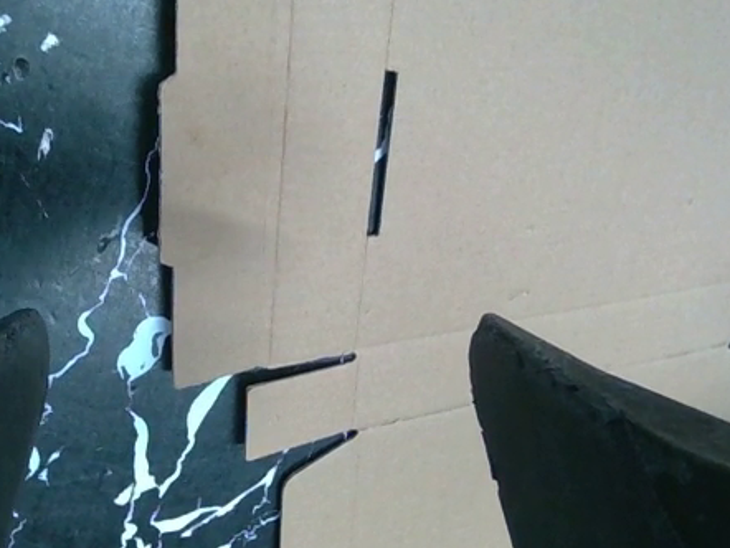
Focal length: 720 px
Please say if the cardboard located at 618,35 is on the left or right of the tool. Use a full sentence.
To reach the cardboard located at 618,35, the hand has to go right.

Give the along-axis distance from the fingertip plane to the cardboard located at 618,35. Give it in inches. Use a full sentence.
To be level with the cardboard located at 618,35, the gripper must still advance 4.6 in.

